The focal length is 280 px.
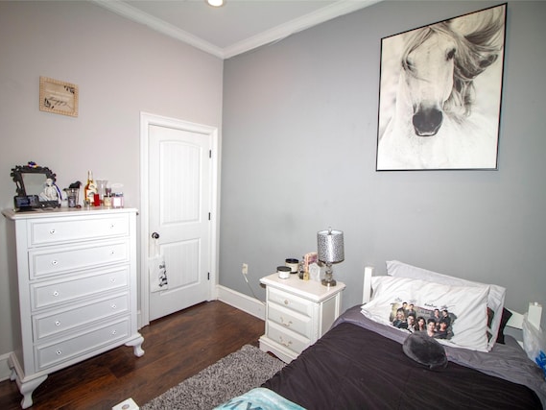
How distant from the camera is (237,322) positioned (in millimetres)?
2958

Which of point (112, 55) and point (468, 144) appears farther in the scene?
point (112, 55)

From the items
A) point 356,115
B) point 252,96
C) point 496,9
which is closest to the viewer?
point 496,9

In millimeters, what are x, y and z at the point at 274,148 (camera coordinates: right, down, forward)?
(18, -579, 2913)

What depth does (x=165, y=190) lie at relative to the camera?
2.93m

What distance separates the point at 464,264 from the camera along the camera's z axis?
1.91 m

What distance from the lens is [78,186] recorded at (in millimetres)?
2221

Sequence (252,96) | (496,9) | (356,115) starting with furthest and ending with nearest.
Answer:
(252,96), (356,115), (496,9)

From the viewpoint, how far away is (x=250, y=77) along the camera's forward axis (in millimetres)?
3070

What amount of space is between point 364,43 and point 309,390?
94.6 inches

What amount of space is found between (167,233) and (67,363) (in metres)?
1.33

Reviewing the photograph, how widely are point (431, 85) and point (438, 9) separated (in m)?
0.52

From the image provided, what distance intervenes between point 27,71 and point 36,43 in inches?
8.8

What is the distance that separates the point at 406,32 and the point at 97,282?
2.90 metres

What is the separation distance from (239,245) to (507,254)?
2.37 meters

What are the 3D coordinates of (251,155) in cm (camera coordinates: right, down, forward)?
(-23, -54, 311)

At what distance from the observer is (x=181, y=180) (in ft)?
10.0

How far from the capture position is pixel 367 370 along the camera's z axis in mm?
1346

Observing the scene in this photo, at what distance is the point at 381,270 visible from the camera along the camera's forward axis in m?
2.26

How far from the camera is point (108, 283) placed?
2.14 metres

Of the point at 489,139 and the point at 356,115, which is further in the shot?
the point at 356,115

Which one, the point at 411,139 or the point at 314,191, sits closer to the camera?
the point at 411,139

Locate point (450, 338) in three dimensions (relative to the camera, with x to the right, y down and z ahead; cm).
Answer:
(96, 72, 155)
